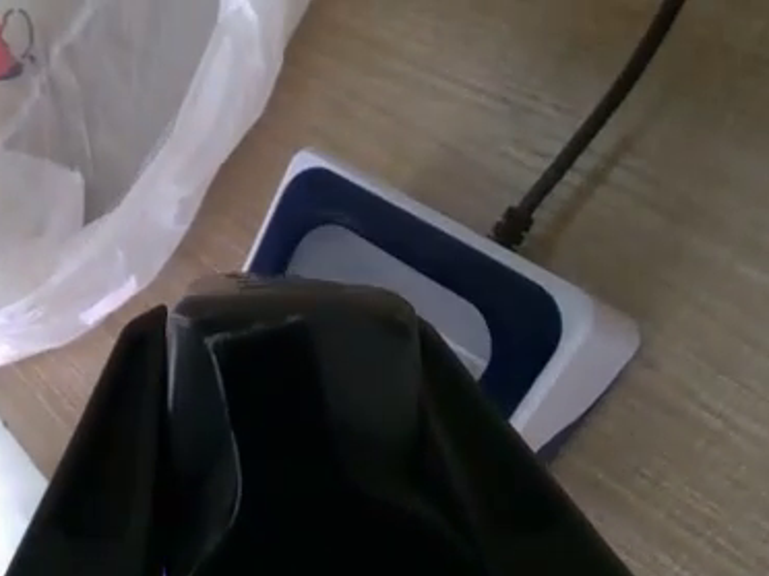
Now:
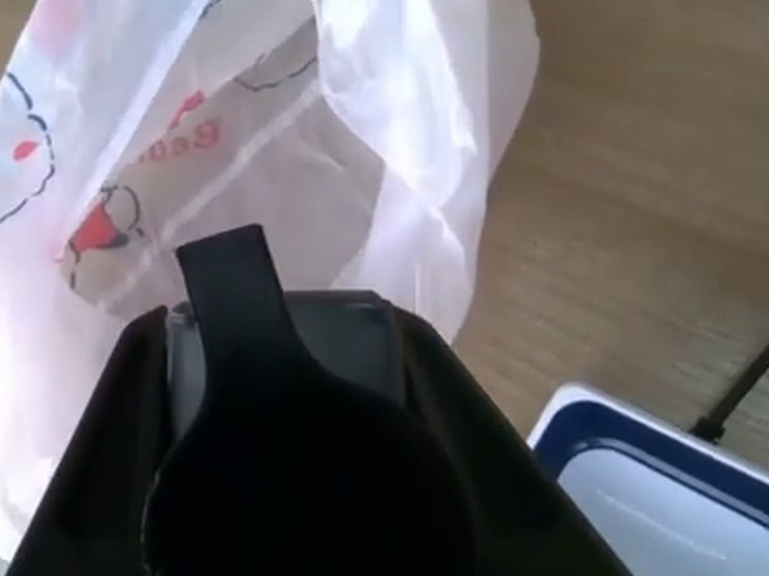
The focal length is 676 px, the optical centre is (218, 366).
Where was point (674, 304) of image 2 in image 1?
[518, 80]
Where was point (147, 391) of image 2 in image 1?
on the gripper
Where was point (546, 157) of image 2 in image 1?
out of view
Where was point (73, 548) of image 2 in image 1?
on the gripper
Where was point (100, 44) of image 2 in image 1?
out of view
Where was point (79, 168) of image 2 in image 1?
out of view
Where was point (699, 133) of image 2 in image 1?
out of view
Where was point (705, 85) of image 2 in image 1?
out of view
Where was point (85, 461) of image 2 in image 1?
on the gripper
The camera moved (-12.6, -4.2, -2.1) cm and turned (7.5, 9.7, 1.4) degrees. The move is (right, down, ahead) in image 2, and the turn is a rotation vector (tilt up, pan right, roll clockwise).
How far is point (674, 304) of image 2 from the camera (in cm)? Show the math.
Match in image 1: (518, 80)
Lens distortion: small
Corrected for the turn = (518, 80) rotated by (-7.5, -9.7, -1.4) degrees = (374, 187)
Disparity in x = 374 - 674 = -300 px
Pixels from centre = 374 - 218 = 156 px
Depth = (focal length * move right - pixels from centre * move ahead) / disparity = (676 * (-12.6) - 156 * (-2.1)) / (-300) = (-8517.6 - (-327.6)) / (-300) = -8190 / (-300) = 27.3 cm
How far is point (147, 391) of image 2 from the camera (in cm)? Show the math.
Match in image 1: it moves with the camera, so can't triangulate
Depth by eye: about 10.2 cm
